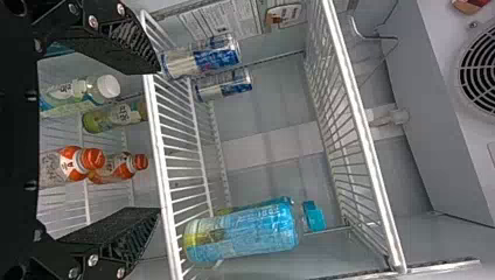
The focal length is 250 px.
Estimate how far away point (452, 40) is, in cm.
44.7
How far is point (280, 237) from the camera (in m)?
0.342
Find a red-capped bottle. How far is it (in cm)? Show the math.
Pixel: (124, 163)
Edge pixels: (115, 154), (121, 181)
Span in pixels = √((121 - 115)² + (181 - 154)²) = 28 px
Actual span ≈ 6.5 cm
Depth = focal length · actual span / span in pixels = 250 · 6.5 / 28 = 58.0 cm
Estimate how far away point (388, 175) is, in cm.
62.3
